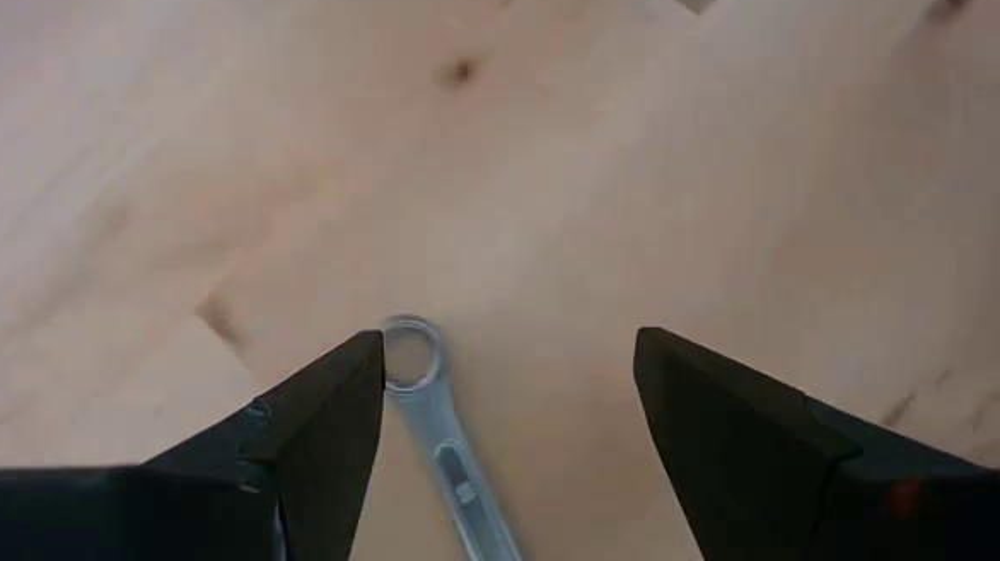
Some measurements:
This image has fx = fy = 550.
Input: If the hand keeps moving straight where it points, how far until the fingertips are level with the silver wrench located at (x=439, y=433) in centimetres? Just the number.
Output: 1.6
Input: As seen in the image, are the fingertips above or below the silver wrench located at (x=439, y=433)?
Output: above
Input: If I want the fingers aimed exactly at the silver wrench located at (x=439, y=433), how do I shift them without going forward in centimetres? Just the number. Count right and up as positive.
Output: (-1.5, -3.1)
